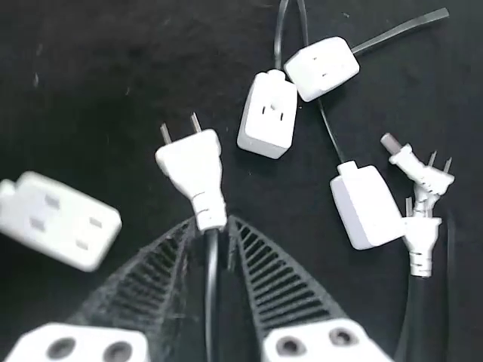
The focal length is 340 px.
| estimated width of the white socket seen at <268, 113> | 3.1 centimetres |
| the white socket seen at <268, 113> distance to camera | 19.9 centimetres |
| the white socket seen at <268, 113> length | 5.4 centimetres |
| range to the white two-prong plug seen at <192, 164> | 12.2 centimetres |
